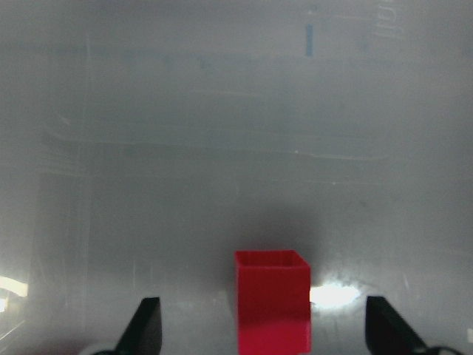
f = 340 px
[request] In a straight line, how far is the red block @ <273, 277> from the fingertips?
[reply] 0.023 meters
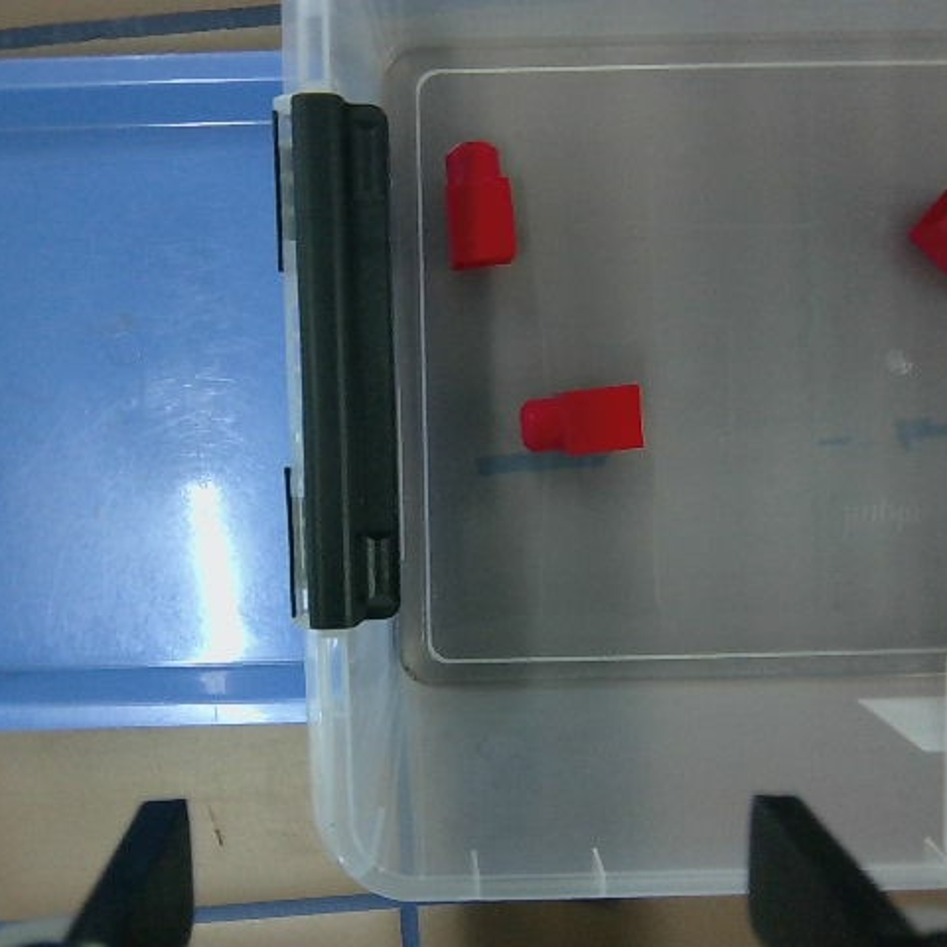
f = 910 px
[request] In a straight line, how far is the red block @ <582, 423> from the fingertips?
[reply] 0.302 meters
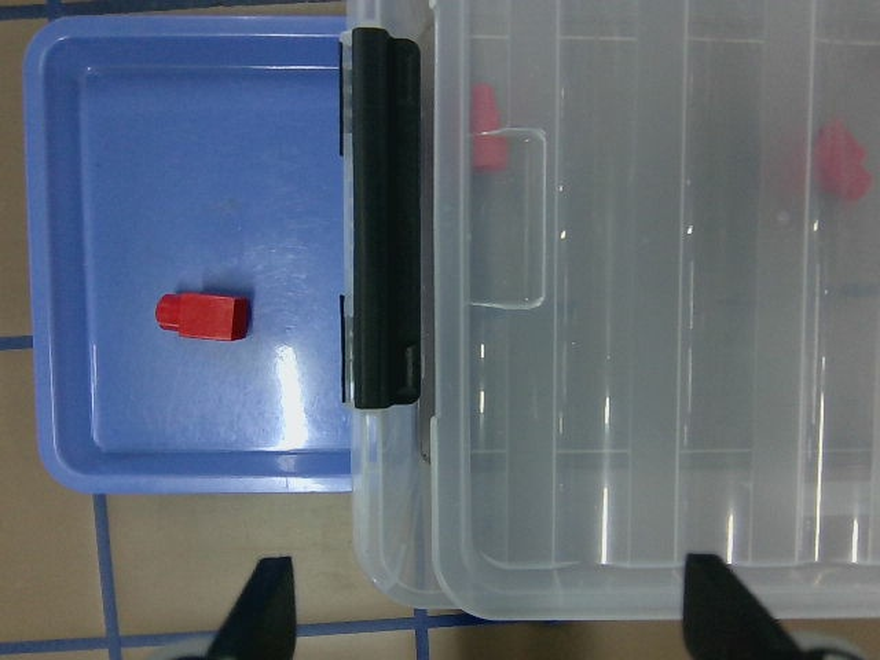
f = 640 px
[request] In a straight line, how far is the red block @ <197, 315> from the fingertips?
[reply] 0.353 meters
